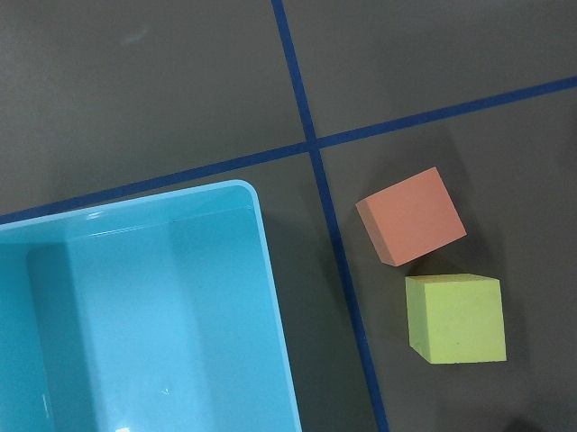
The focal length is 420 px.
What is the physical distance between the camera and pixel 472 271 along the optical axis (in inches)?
15.48

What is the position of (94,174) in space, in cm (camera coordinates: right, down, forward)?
(-18.7, -4.2, 40.2)

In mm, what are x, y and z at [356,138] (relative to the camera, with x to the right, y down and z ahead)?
(65, -76, 399)

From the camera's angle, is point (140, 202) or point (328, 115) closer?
point (140, 202)

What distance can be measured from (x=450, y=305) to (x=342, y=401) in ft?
0.463

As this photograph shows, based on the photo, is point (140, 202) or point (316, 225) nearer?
point (140, 202)

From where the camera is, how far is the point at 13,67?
0.406 metres

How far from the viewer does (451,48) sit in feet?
1.315

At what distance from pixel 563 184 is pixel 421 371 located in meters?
0.223

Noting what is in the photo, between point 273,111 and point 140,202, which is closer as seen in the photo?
point 140,202

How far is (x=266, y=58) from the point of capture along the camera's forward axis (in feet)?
1.322

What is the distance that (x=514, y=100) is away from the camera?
1.307ft

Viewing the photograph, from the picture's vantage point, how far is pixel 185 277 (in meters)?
0.395

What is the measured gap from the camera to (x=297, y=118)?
401 mm

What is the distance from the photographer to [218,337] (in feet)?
1.287

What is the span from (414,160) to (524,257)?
138 millimetres

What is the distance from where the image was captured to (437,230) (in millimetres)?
337

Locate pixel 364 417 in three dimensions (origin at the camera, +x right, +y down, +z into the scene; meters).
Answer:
(0.071, 0.187, 0.391)

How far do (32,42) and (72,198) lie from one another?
159 mm

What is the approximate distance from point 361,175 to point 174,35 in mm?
225

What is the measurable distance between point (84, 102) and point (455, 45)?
1.187 feet
